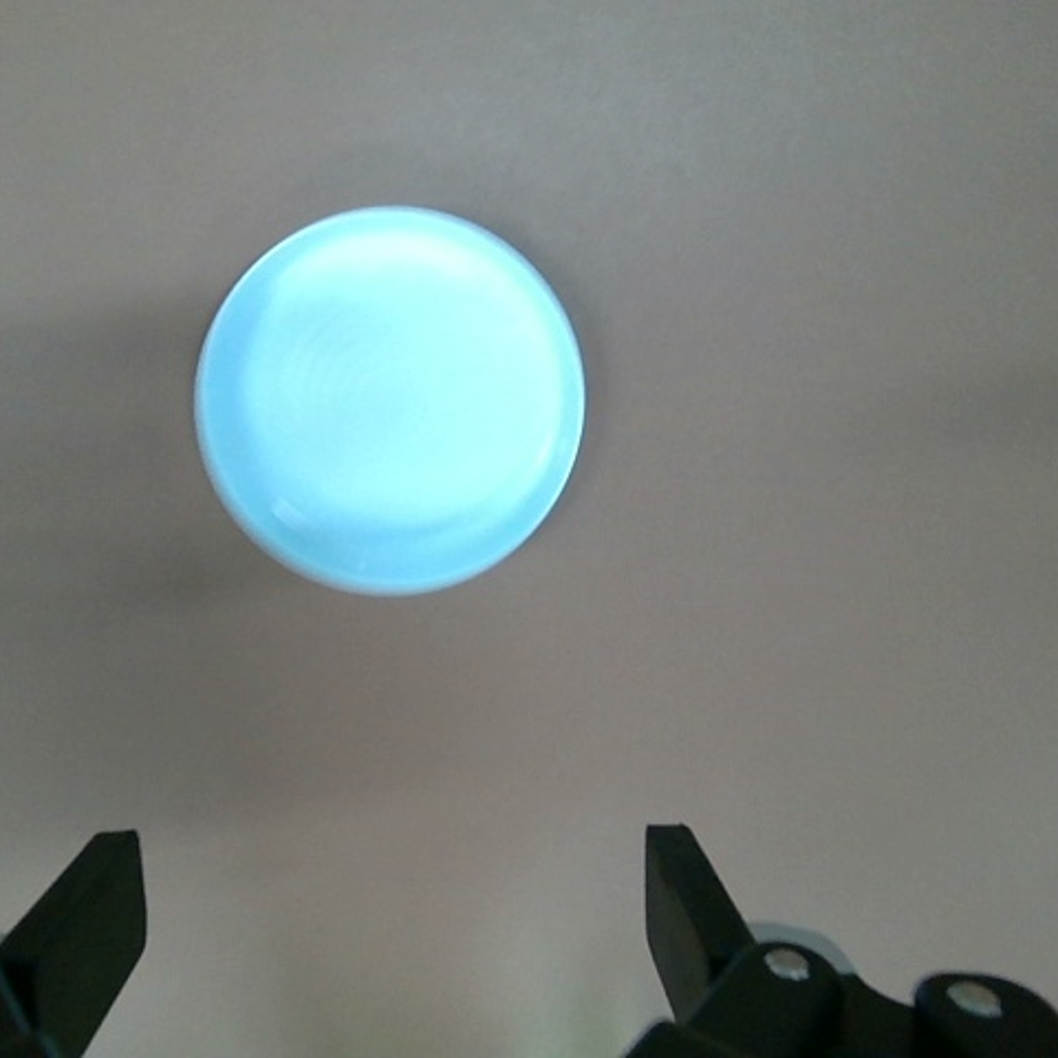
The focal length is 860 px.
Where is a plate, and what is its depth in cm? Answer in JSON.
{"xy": [393, 402], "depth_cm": 42.5}
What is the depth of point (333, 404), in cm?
42.3
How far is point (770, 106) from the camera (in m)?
0.389
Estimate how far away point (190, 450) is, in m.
0.432
